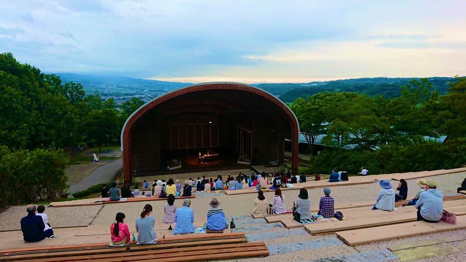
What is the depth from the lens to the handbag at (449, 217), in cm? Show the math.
Edge pixels: (441, 217), (456, 222)
Actual span across the line of sight: about 32.1 cm
Apparent span = sqrt((456 - 441)^2 + (222 - 217)^2) = 16 px
Focal length: about 300 px
Depth = focal length * actual span / apparent span = 300 * 32.1 / 16 = 601.9 cm
